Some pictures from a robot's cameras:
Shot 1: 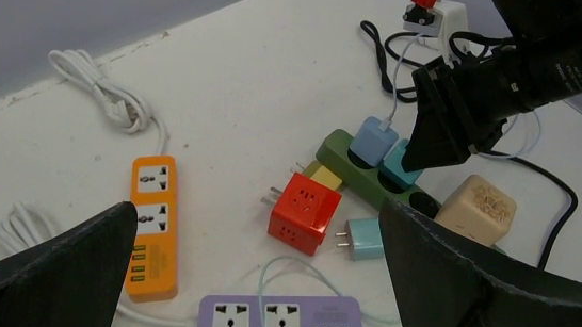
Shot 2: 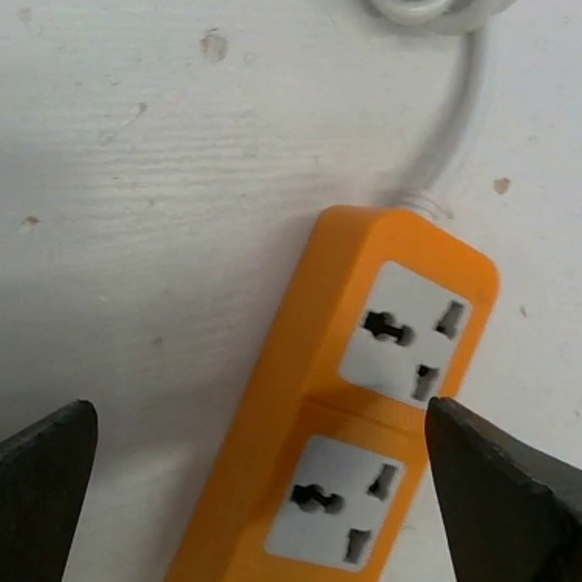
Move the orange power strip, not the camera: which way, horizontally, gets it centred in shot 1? Right.
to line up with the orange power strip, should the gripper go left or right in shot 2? Right.
